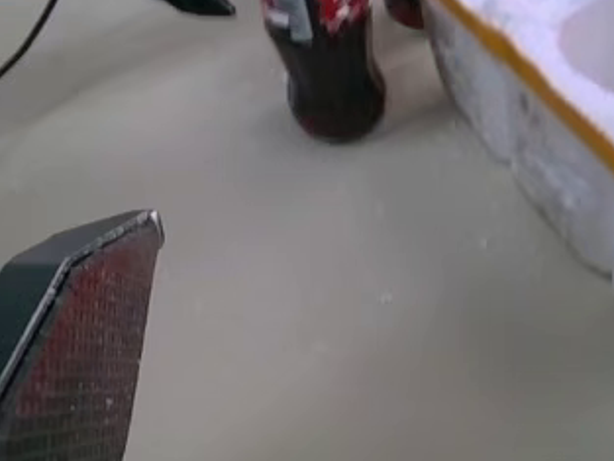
Which would the camera see as farther away: the spot at (50,375) or the spot at (383,185)? Use a full sentence.
Seen from the camera, of the spot at (50,375) and the spot at (383,185) the further one is the spot at (383,185).
What's the additional depth of the spot at (257,161) compared with the spot at (569,256)? (in millimetres) Roughly is fine. Use a full sentence.
The spot at (257,161) is more remote from the camera than the spot at (569,256) by 84 mm.
Estimate how far from the lens the spot at (89,448) is. (in millimetres) Roughly is fine. Use a full sentence.
The camera sees the spot at (89,448) at a depth of 76 mm.
From where the camera stands, is the spot at (485,252) or the spot at (97,101) closer? Use a full sentence.
Of the spot at (485,252) and the spot at (97,101), the one in front from the camera's view is the spot at (485,252).
